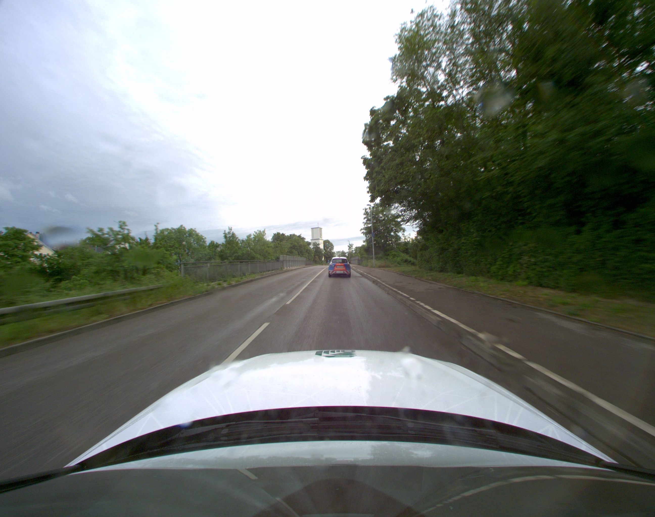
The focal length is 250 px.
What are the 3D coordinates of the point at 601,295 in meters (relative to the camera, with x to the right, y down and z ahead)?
(6.55, 0.92, 5.97)

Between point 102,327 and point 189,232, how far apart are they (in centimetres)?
3905

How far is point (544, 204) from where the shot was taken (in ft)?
24.3

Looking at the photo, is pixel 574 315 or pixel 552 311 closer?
pixel 574 315

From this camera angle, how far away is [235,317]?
6317mm

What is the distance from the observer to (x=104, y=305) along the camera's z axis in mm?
6466

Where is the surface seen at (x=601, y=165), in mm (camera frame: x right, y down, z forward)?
(5719, -1914, 5206)

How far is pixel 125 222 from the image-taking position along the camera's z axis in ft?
39.9

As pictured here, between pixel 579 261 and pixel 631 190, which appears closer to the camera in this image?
pixel 631 190

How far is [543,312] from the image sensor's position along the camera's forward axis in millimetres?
5300

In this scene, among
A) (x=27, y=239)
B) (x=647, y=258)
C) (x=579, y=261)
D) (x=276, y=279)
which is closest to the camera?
(x=647, y=258)

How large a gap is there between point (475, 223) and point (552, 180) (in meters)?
4.03

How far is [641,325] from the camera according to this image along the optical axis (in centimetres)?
396

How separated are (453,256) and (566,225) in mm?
5794

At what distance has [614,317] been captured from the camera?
4407mm

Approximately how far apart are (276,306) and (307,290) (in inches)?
141

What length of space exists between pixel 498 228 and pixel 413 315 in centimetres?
712

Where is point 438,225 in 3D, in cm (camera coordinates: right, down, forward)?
(691, -199, 1587)

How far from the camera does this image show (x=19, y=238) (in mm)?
27514

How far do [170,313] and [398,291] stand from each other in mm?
7627

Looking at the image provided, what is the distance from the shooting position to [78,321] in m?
5.42

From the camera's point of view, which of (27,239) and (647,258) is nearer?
(647,258)

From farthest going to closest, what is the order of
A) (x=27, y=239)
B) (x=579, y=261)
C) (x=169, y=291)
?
(x=27, y=239) → (x=169, y=291) → (x=579, y=261)
